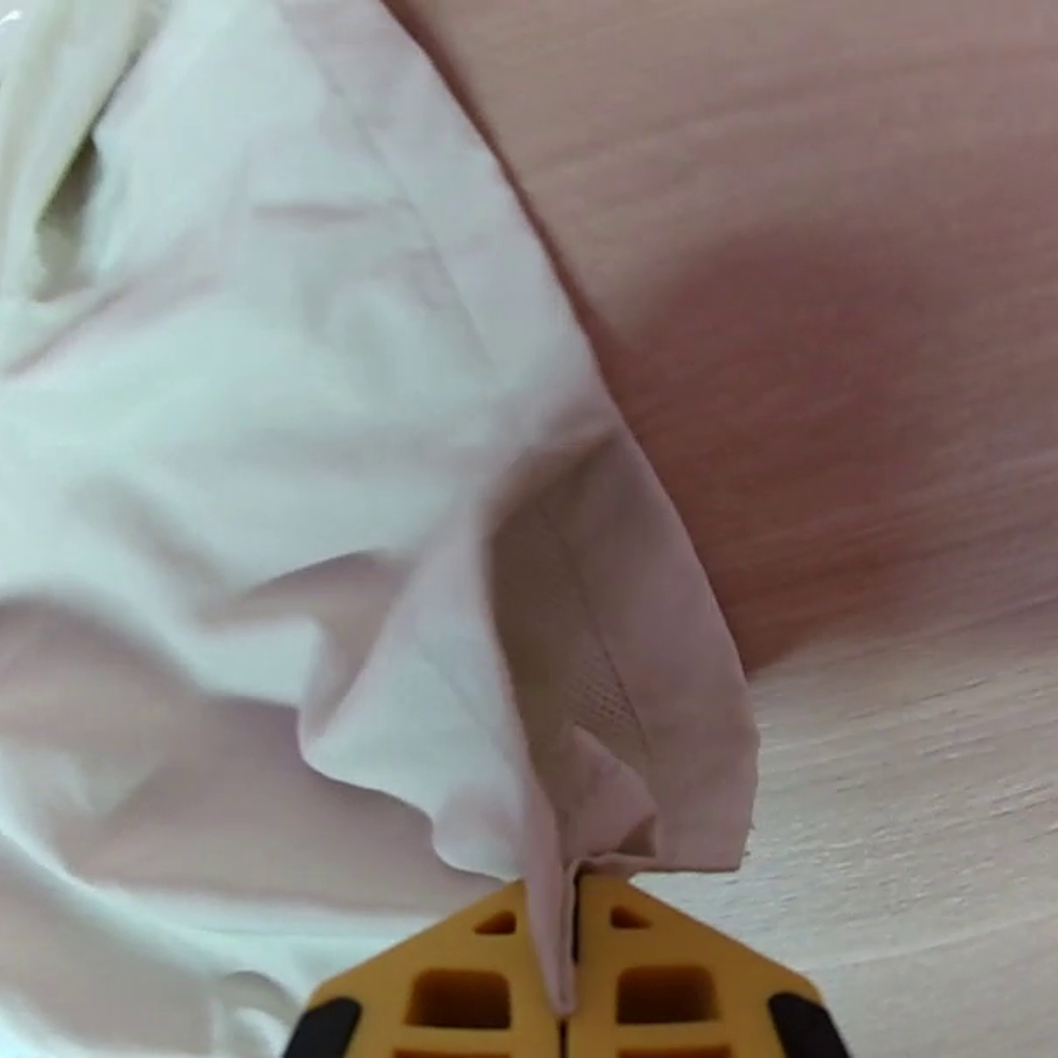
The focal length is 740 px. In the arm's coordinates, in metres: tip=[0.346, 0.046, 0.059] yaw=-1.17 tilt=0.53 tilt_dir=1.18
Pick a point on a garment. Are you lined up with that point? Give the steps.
Garment: pixel (235, 522)
Going straight down, the gripper lands at: (634, 828)
Gap right in the image ≈ -0.102 m
Gap up in the image ≈ 0.046 m
Image right, in the arm's axes = (cos(yaw), sin(yaw)) = (cos(-1.17), sin(-1.17)) = (0.390, -0.921)
Image up, in the arm's axes = (-sin(yaw), cos(yaw)) = (0.921, 0.390)
Move = gap right · image right + gap up · image up = -0.102 · (0.390, -0.921) + 0.046 · (0.921, 0.390) = (0.003, 0.112) m
Target = tip + move = (0.346, 0.046) + (0.003, 0.112) = (0.349, 0.158) m
Distance to move = √(0.003² + 0.112²) = 0.112 m
Lined up (within 0.02 m)? 0.112 ≥ 0.02, so no
